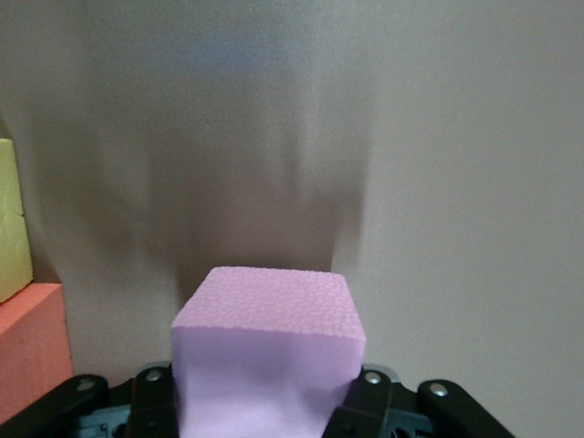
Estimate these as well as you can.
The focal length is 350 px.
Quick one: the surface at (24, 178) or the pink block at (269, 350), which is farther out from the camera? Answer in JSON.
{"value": "surface at (24, 178)"}
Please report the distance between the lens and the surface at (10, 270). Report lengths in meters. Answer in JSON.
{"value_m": 0.142}
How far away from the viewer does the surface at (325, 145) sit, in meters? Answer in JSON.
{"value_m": 0.159}
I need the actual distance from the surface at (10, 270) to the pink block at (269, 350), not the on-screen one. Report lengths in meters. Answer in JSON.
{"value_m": 0.115}
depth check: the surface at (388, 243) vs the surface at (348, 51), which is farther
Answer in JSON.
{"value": "surface at (388, 243)"}
